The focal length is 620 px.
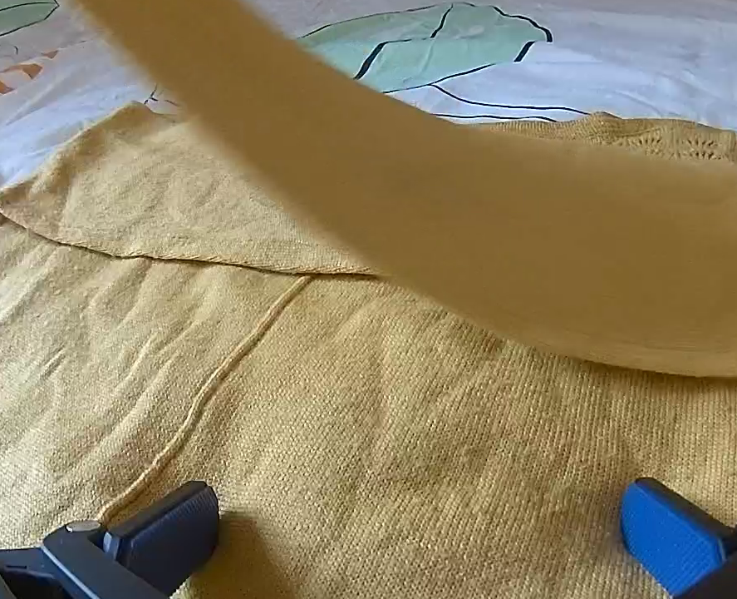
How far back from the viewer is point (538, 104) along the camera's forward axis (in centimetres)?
32.2

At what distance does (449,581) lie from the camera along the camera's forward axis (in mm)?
114

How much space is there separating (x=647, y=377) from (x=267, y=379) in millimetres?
104

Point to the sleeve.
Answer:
(416, 166)

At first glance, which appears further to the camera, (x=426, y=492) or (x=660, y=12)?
(x=660, y=12)

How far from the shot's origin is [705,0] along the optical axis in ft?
1.695

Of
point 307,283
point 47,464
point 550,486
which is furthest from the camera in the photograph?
point 307,283

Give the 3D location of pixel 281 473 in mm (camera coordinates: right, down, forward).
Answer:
(-21, 41, 142)

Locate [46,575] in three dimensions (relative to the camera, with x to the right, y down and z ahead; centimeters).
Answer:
(-5.0, 4.0, 7.8)

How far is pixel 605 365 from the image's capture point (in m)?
0.158

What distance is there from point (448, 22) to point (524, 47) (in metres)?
0.117

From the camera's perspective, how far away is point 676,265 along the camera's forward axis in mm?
171

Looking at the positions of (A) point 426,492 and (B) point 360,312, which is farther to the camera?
(B) point 360,312

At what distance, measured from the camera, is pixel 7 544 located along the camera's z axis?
0.130 m

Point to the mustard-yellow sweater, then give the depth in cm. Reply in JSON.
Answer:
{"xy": [382, 432], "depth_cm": 15.0}

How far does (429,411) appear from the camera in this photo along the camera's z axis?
0.504 ft

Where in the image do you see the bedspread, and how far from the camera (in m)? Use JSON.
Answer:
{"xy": [665, 24], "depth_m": 0.447}

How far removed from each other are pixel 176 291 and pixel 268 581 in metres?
0.127

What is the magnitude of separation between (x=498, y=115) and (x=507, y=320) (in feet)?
0.620

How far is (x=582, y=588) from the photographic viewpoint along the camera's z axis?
0.353 feet
